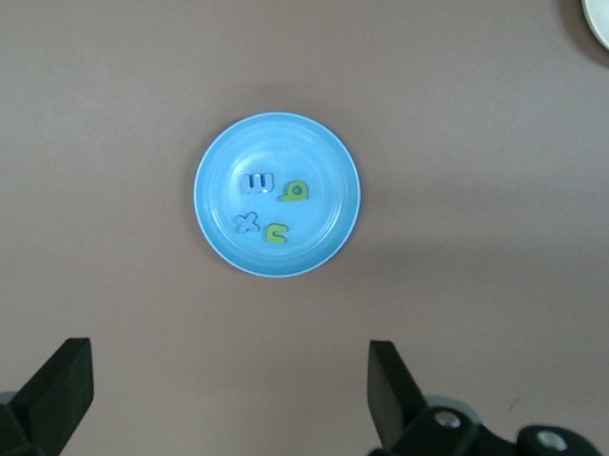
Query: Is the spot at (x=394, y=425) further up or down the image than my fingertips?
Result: Down
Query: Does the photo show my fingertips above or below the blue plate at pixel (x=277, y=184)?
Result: Below
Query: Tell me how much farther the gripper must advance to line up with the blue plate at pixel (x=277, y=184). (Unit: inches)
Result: Approximately 16.6 inches
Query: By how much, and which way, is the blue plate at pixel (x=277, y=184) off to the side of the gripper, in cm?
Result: 3.2 centimeters right
